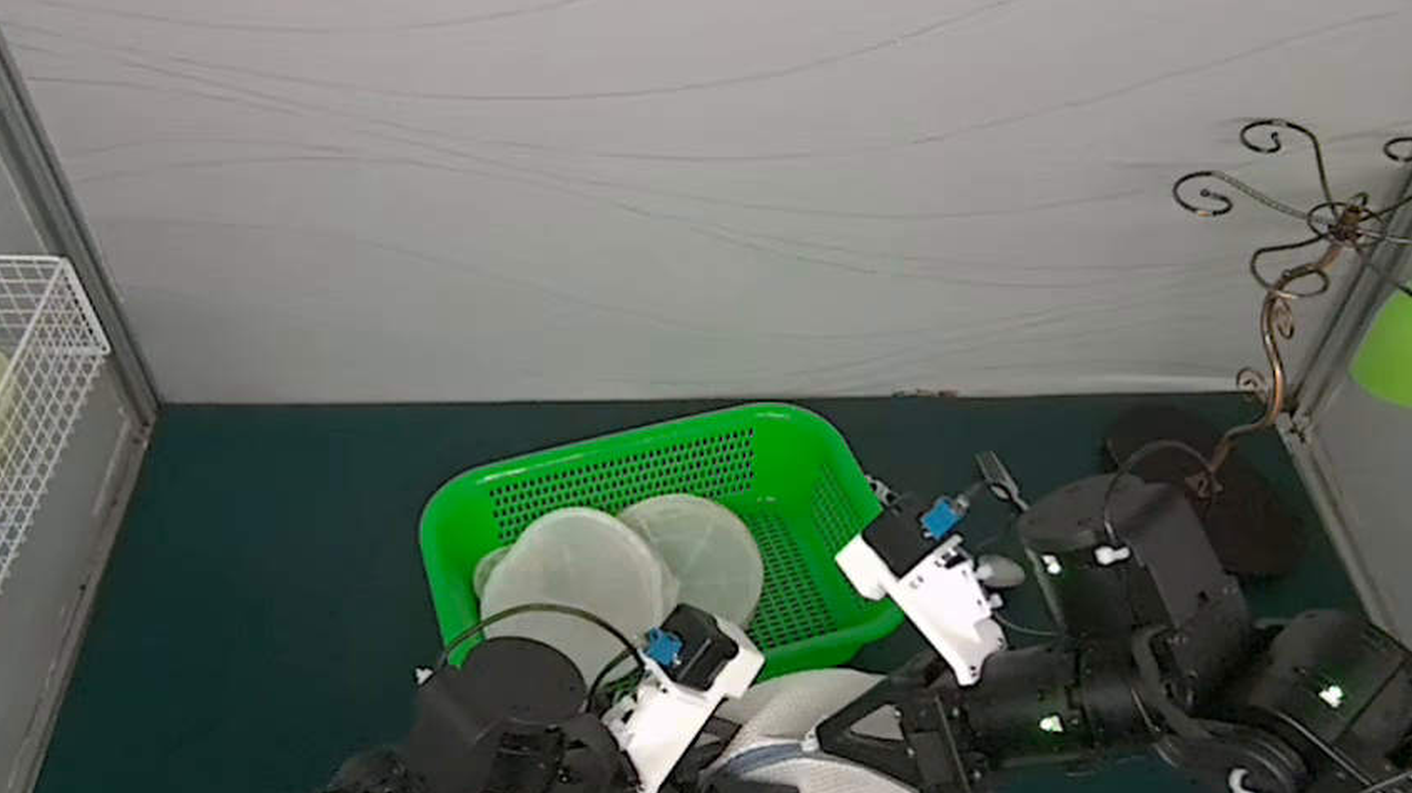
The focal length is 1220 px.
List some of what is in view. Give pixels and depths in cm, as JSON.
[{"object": "metal cup holder stand", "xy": [1354, 221], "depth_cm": 91.8}]
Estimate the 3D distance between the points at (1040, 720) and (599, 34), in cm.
66.7
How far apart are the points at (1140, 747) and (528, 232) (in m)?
0.759
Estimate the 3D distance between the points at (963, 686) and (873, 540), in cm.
8.3
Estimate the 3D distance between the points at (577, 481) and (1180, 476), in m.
0.573
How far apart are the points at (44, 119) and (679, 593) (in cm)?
66.2
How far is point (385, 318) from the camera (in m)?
1.188
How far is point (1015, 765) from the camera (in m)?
0.593
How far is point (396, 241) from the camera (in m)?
1.121
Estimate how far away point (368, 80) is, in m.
1.005
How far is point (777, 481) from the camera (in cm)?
111.9
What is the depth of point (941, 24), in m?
0.976
